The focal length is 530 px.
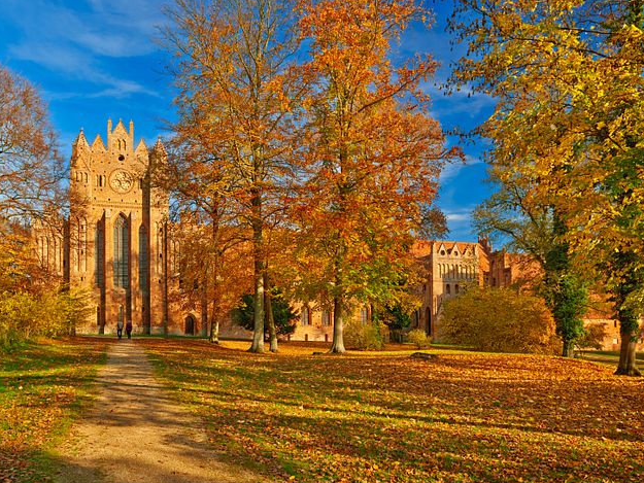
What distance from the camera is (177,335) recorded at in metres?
58.6

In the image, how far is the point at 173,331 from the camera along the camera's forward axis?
196 ft

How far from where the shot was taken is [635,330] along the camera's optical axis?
61.8 feet

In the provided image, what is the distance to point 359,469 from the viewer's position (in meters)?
6.96

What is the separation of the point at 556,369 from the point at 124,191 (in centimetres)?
5389

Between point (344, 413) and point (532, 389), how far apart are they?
5987 mm

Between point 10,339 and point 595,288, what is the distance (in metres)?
26.2

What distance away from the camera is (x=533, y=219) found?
30.9 m

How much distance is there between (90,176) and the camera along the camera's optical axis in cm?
6014

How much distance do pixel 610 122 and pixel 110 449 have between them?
12.5 m

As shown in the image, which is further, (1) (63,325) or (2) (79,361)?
(1) (63,325)

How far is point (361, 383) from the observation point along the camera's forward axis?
13954 millimetres

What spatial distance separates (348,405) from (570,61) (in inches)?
317

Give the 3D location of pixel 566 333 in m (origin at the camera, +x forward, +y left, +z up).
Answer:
(27.56, -12.29, -4.62)

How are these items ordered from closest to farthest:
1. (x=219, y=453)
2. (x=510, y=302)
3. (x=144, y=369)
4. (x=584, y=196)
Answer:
(x=219, y=453) → (x=584, y=196) → (x=144, y=369) → (x=510, y=302)

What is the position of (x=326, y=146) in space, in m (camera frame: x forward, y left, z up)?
(19.83, -0.14, 3.52)

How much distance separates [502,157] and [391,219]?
277 inches

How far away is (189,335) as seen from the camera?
2338 inches

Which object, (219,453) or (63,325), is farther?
(63,325)

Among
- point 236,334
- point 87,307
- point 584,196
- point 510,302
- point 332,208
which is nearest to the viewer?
point 584,196

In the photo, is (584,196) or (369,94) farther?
(369,94)

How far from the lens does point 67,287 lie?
3714cm

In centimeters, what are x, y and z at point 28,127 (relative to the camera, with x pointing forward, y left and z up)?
(2247, 1268, 494)
